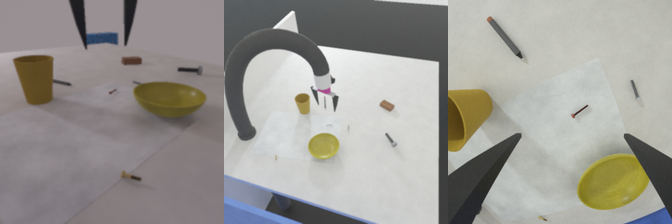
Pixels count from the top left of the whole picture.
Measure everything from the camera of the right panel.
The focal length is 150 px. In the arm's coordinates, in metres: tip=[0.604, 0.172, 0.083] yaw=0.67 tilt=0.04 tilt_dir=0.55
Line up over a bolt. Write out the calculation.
Bolt: pixel (578, 111)
Where the gripper would land: (570, 106)
Gap right in the image ≈ 0.014 m
Gap up in the image ≈ -0.008 m
Image right, in the arm's axes = (cos(yaw), sin(yaw)) = (cos(0.67), sin(0.67)) = (0.784, 0.621)
Image up, in the arm's axes = (-sin(yaw), cos(yaw)) = (-0.621, 0.784)
Move = gap right × image right + gap up × image up = 0.014 × (0.784, 0.621) + (-0.008) × (-0.621, 0.784) = (0.016, 0.002) m
New position = tip + move = (0.604, 0.172) + (0.016, 0.002) = (0.620, 0.174) m
Distance to move = √(0.016² + 0.002²) = 0.016 m
Lined up to begin with (within 0.02 m)? 0.016 < 0.02, so yes
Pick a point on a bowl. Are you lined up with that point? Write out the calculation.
Bowl: pixel (612, 182)
Where the gripper would land: (570, 106)
Gap right in the image ≈ 0.091 m
Gap up in the image ≈ -0.167 m
Image right, in the arm's axes = (cos(yaw), sin(yaw)) = (cos(0.67), sin(0.67)) = (0.784, 0.621)
Image up, in the arm's axes = (-sin(yaw), cos(yaw)) = (-0.621, 0.784)
Move = gap right × image right + gap up × image up = 0.091 × (0.784, 0.621) + (-0.167) × (-0.621, 0.784) = (0.175, -0.074) m
New position = tip + move = (0.604, 0.172) + (0.175, -0.074) = (0.779, 0.098) m
Distance to move = √(0.175² + (-0.074)²) = 0.190 m
Lined up (within 0.02 m)? 0.190 ≥ 0.02, so no
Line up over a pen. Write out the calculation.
Pen: pixel (505, 37)
Where the gripper would land: (570, 106)
Gap right in the image ≈ -0.104 m
Gap up in the image ≈ 0.115 m
Image right, in the arm's axes = (cos(yaw), sin(yaw)) = (cos(0.67), sin(0.67)) = (0.784, 0.621)
Image up, in the arm's axes = (-sin(yaw), cos(yaw)) = (-0.621, 0.784)
Move = gap right × image right + gap up × image up = -0.104 × (0.784, 0.621) + 0.115 × (-0.621, 0.784) = (-0.153, 0.026) m
New position = tip + move = (0.604, 0.172) + (-0.153, 0.026) = (0.451, 0.198) m
Distance to move = √((-0.153)² + 0.026²) = 0.155 m
Lined up to begin with (within 0.02 m)? 0.155 ≥ 0.02, so no
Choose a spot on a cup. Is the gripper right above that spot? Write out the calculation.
Cup: pixel (450, 118)
Where the gripper would land: (570, 106)
Gap right in the image ≈ -0.198 m
Gap up in the image ≈ -0.002 m
Image right, in the arm's axes = (cos(yaw), sin(yaw)) = (cos(0.67), sin(0.67)) = (0.784, 0.621)
Image up, in the arm's axes = (-sin(yaw), cos(yaw)) = (-0.621, 0.784)
Move = gap right × image right + gap up × image up = -0.198 × (0.784, 0.621) + (-0.002) × (-0.621, 0.784) = (-0.154, -0.125) m
New position = tip + move = (0.604, 0.172) + (-0.154, -0.125) = (0.450, 0.047) m
Distance to move = √((-0.154)² + (-0.125)²) = 0.198 m
Lined up (within 0.02 m)? 0.198 ≥ 0.02, so no
